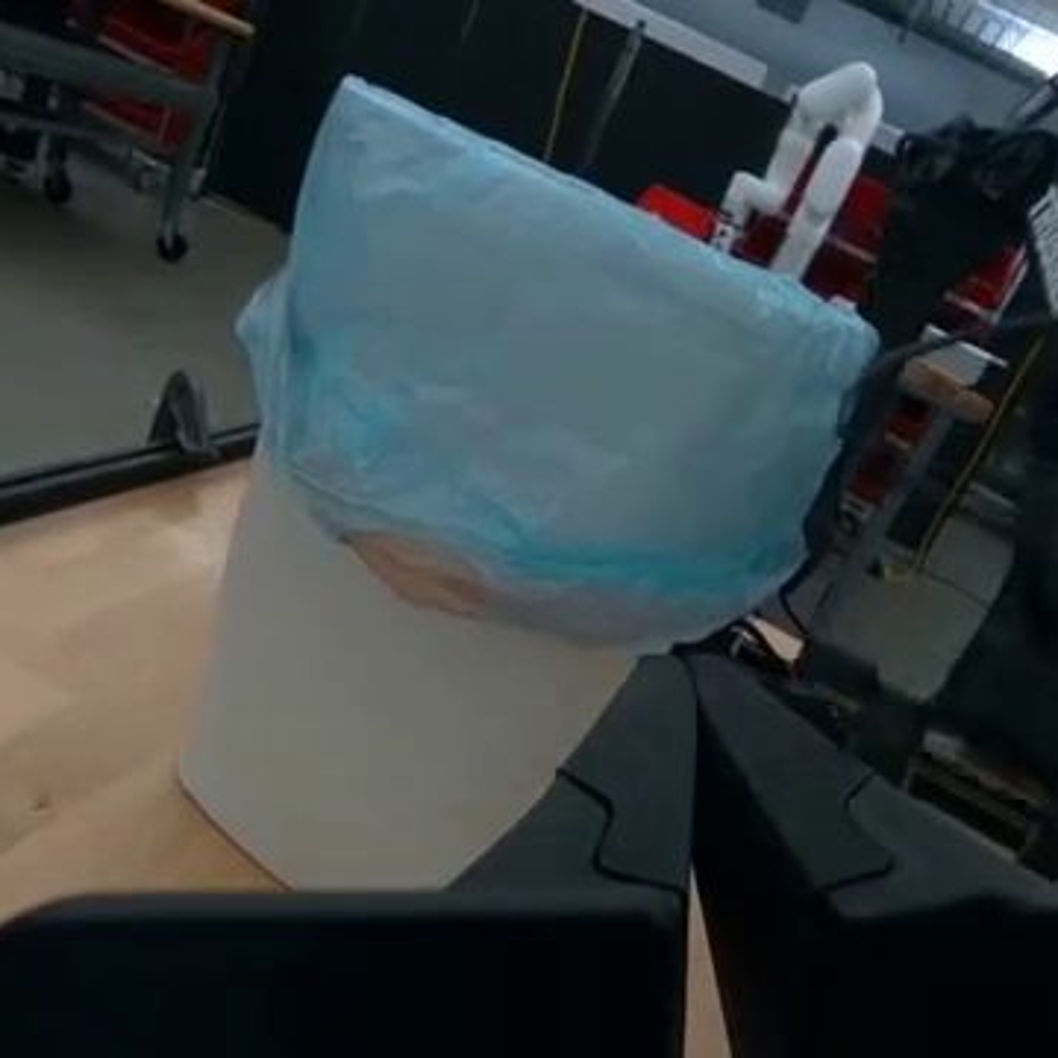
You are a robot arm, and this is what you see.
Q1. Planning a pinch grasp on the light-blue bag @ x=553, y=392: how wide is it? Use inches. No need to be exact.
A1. 4 in

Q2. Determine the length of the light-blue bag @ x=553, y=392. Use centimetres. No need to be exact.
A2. 19 cm

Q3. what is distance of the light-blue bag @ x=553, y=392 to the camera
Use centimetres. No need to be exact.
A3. 28 cm

